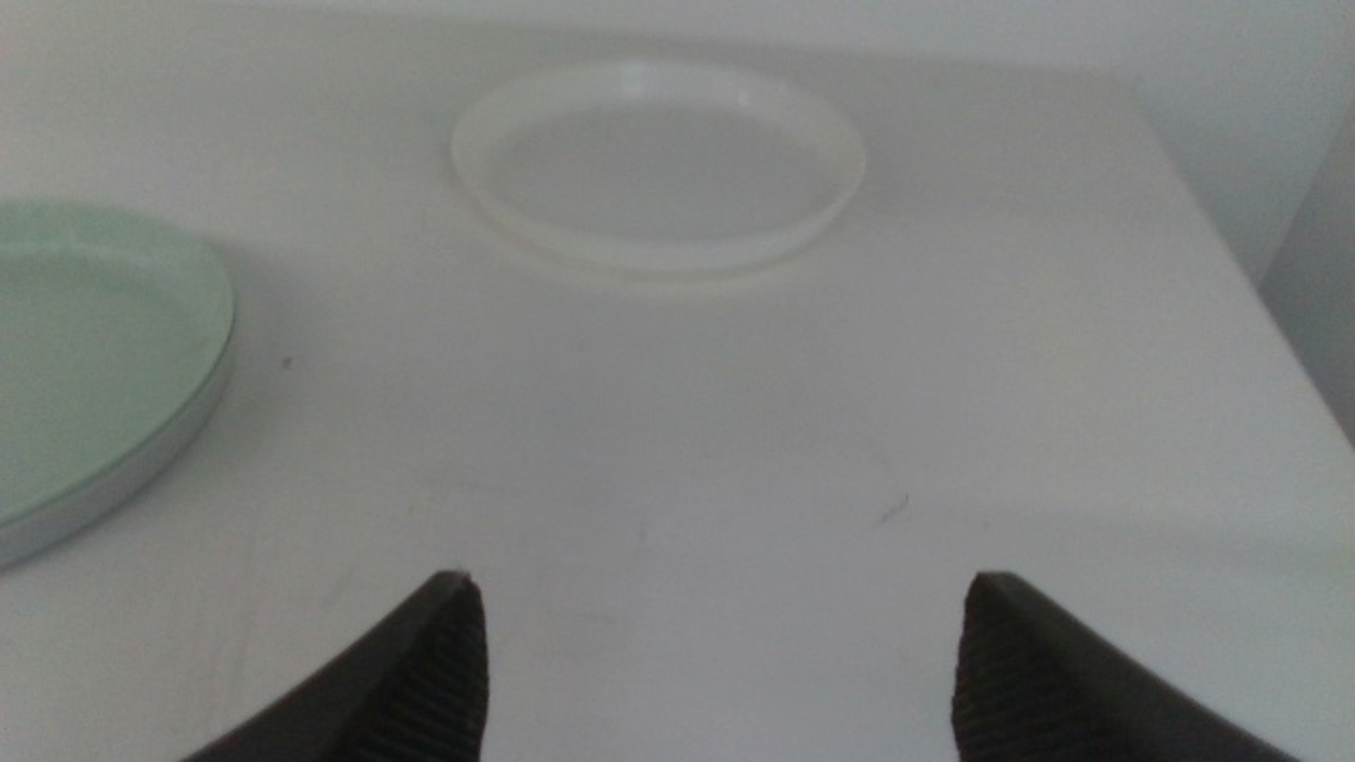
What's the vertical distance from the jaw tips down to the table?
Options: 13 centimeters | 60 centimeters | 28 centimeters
13 centimeters
